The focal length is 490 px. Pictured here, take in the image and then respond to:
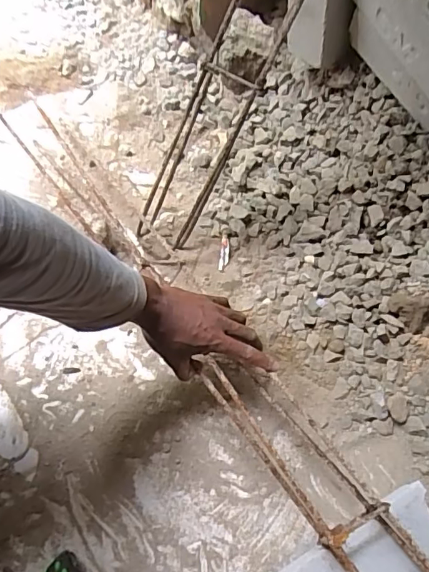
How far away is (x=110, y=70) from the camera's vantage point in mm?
1010

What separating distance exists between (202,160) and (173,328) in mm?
404

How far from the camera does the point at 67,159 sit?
88.9 cm

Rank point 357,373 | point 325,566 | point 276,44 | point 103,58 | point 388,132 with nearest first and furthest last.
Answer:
point 325,566
point 276,44
point 357,373
point 388,132
point 103,58

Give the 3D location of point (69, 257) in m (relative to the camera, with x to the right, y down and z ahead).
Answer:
(-0.121, -0.022, 0.423)

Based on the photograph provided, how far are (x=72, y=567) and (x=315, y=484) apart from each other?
1.031ft

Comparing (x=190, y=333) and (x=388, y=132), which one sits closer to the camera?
(x=190, y=333)

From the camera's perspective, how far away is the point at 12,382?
0.710 m

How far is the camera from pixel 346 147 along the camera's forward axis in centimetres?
80.7

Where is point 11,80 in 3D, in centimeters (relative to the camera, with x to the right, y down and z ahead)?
(-38.1, -38.6, 98.8)

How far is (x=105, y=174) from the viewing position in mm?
862

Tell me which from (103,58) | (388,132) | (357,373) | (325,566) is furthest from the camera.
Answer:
(103,58)

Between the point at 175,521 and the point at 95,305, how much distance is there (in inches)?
12.48

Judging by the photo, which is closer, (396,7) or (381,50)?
(396,7)

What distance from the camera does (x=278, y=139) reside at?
0.858m

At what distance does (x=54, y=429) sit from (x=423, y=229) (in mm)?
607

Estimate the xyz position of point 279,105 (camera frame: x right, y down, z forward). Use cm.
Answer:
(11.5, -30.9, 86.9)

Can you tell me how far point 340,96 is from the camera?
2.681 feet

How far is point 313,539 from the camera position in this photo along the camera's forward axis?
604 millimetres

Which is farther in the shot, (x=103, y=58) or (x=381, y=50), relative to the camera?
(x=103, y=58)

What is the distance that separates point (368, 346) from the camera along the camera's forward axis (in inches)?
27.87

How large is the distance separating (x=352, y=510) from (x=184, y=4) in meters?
0.879

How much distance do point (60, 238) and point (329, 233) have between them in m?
0.475
